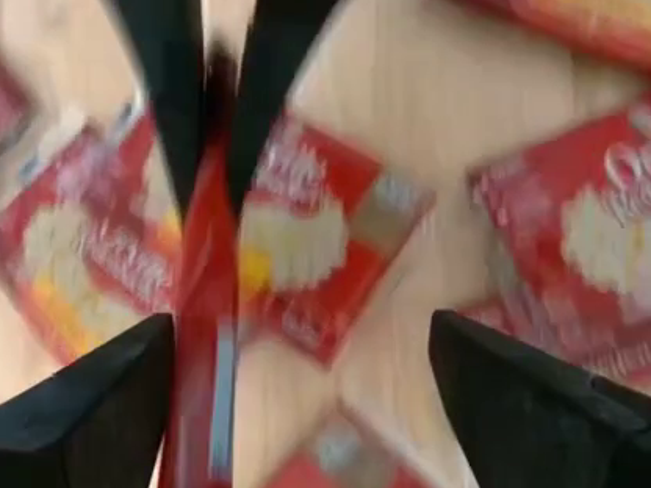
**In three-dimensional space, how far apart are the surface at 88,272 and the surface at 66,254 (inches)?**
0.7 inches.

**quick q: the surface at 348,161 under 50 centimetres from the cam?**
Yes.

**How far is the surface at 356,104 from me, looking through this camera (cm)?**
27.2 centimetres.

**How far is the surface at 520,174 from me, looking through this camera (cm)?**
24.9 centimetres.

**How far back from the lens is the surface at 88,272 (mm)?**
263 millimetres.

